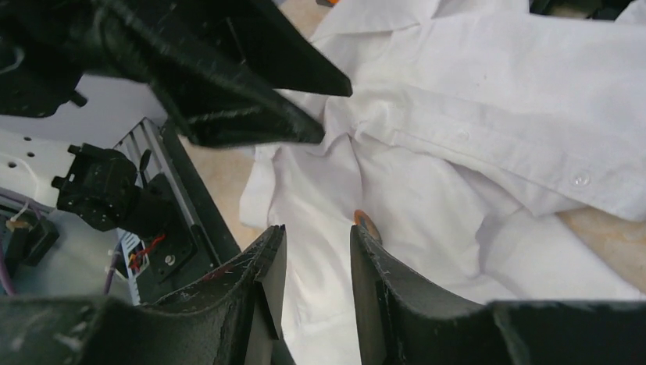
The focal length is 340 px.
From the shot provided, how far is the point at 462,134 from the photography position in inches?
11.38

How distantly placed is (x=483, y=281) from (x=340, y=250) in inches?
5.42

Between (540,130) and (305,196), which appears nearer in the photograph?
(540,130)

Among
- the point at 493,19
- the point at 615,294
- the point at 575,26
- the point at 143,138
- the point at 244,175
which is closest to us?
the point at 615,294

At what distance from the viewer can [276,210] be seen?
1.347ft

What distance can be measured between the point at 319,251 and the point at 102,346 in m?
0.332

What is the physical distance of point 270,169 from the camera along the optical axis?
395 mm

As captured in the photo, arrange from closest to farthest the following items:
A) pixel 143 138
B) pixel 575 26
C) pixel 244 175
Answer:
pixel 575 26 < pixel 244 175 < pixel 143 138

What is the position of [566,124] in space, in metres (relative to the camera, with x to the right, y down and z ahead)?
(0.195, -0.046, 0.266)

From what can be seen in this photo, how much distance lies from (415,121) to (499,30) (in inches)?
6.05

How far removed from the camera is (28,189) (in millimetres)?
370

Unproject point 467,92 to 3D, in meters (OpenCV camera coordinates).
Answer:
(0.155, -0.097, 0.361)

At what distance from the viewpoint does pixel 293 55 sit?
0.701 ft

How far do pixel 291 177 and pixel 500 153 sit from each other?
0.217 metres

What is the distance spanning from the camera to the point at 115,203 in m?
0.409

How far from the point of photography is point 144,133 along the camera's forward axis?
68.1 centimetres

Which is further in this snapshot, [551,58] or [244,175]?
[244,175]

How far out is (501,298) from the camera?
265mm

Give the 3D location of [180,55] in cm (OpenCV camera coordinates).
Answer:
(-7.1, -6.3, 16.8)

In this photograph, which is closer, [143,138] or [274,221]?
[274,221]

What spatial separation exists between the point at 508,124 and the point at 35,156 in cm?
47.9

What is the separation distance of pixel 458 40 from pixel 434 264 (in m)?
0.279

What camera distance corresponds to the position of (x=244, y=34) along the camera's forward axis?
216 millimetres
